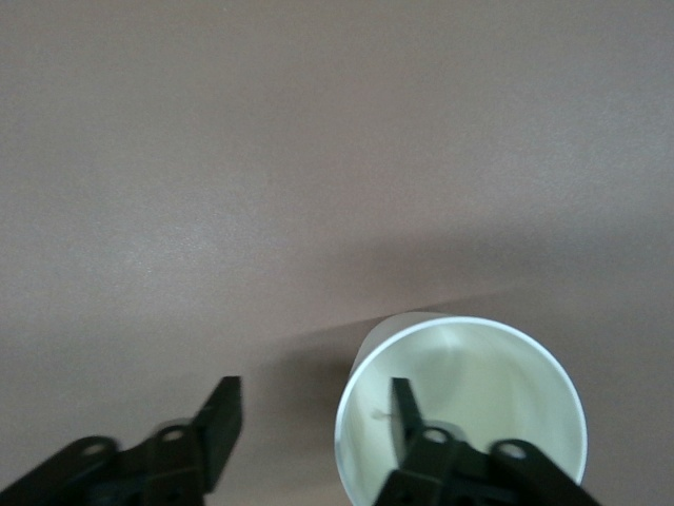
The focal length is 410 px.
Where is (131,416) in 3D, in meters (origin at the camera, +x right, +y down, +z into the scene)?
(-0.107, 0.081, 0.206)

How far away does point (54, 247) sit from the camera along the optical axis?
8.07 inches

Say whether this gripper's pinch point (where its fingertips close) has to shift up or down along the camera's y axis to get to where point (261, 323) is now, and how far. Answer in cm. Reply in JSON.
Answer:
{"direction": "up", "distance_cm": 2.9}

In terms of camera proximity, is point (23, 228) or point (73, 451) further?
point (23, 228)

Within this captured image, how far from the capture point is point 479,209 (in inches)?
8.10

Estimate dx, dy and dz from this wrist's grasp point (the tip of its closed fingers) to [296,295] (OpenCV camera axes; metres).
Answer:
(-0.012, -0.043, 0.042)

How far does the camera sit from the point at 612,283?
0.677ft

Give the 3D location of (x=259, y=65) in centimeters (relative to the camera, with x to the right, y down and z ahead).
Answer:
(-4.1, -9.7, 20.5)

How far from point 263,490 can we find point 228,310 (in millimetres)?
94

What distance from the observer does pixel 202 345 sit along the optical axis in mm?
206

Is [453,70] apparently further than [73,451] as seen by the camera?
Yes

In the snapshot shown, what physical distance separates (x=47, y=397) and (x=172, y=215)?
0.369ft

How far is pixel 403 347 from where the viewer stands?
0.671 ft

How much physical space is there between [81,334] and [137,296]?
35mm

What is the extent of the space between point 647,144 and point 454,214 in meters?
0.105

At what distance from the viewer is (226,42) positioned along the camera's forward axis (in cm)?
20.4

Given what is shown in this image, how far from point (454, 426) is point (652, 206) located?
150 mm

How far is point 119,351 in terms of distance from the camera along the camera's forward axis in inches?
8.10

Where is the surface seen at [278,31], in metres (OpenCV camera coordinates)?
(-0.031, -0.114, 0.205)

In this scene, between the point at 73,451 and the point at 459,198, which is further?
the point at 459,198

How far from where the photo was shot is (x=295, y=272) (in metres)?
0.206

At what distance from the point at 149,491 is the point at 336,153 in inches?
6.37

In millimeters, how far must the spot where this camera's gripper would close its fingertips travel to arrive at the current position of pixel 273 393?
49

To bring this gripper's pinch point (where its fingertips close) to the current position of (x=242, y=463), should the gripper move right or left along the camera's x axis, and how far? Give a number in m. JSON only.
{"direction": "left", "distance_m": 0.039}

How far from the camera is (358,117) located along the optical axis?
8.08 inches
